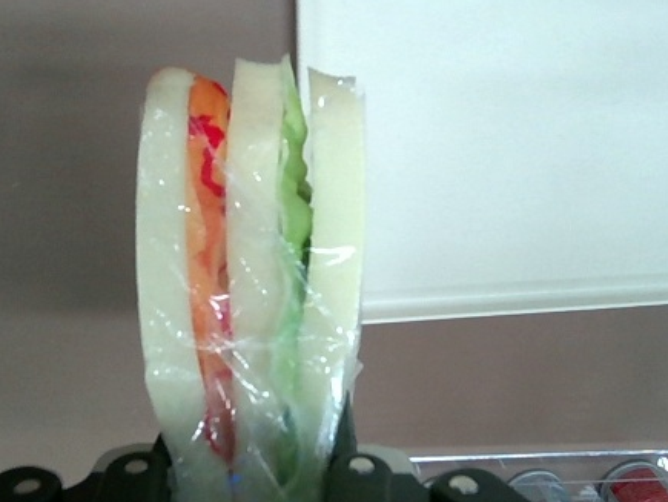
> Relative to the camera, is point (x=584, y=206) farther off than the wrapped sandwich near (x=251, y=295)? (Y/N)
Y.
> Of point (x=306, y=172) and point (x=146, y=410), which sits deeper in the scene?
Point (x=146, y=410).
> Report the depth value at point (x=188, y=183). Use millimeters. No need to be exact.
~112 mm.
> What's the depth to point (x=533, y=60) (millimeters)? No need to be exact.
~346 mm.
